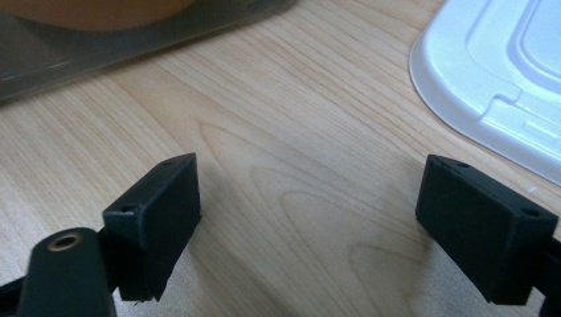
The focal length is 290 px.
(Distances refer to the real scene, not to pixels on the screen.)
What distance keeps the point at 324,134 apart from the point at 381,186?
0.03 meters

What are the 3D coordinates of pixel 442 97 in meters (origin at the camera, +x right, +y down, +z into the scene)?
(0.066, -0.025, 0.117)

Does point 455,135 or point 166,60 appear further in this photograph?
point 166,60

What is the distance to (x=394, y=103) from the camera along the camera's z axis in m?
0.12

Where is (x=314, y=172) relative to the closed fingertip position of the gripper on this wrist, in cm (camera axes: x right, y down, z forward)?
(0.4, -0.1, -0.3)

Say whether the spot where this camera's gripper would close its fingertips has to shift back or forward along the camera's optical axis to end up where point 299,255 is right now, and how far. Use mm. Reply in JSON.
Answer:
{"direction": "back", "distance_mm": 17}

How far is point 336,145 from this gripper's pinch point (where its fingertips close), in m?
0.02

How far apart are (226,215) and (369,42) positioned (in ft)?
0.36

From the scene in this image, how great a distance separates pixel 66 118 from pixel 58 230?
5.0 cm

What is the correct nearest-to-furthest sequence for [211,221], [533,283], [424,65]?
1. [533,283]
2. [211,221]
3. [424,65]

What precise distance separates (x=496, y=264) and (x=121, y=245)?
0.266 feet

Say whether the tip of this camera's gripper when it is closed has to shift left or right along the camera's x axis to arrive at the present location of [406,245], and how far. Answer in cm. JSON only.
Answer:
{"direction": "right", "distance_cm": 3.4}

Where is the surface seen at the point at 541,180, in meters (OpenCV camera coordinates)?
(0.098, 0.008, 0.107)

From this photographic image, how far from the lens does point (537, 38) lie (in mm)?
128

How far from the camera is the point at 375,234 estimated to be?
9.8cm

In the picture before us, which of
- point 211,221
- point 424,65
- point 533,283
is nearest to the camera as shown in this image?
point 533,283

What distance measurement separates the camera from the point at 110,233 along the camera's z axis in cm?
6.0

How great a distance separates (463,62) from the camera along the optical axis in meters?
0.12

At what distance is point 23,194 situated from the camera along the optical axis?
10.6 centimetres

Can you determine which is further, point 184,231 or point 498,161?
point 498,161

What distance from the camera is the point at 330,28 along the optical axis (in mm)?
148

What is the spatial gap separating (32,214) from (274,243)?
88 millimetres

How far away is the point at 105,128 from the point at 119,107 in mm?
11

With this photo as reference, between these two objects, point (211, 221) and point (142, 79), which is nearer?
point (211, 221)

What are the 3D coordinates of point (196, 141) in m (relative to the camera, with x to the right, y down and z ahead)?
(-0.034, -0.007, 0.116)

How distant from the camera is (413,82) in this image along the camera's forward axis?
0.13 m

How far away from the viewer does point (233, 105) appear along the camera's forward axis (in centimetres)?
12.5
